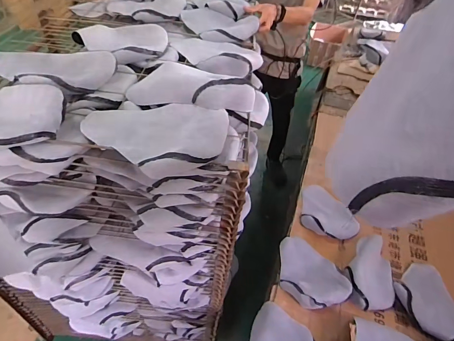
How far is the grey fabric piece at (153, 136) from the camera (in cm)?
57.3
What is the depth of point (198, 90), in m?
0.608
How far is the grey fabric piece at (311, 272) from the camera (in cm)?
99.3
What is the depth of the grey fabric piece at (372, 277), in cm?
99.7
